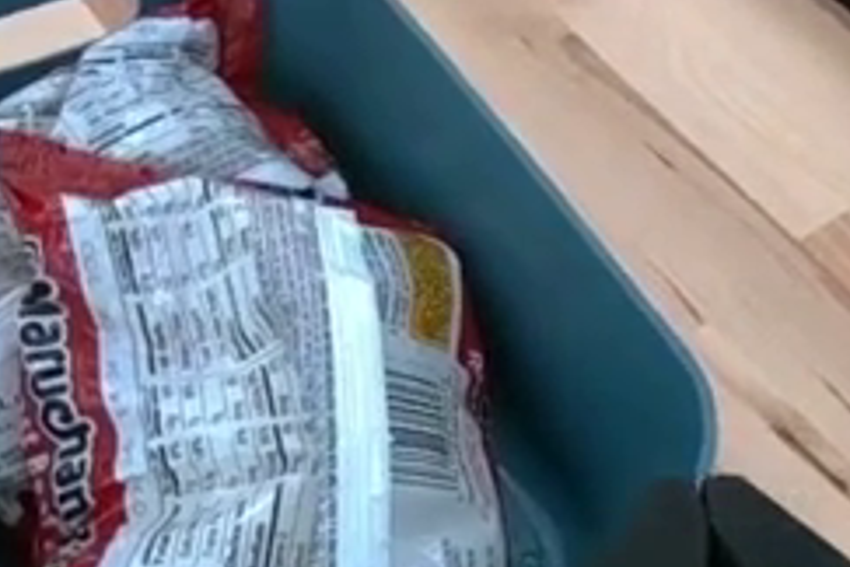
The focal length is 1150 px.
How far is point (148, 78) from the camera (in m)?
0.28
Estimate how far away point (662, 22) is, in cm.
41.3
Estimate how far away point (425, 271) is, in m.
0.27
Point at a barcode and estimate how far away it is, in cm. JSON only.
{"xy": [418, 400], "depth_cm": 23.8}
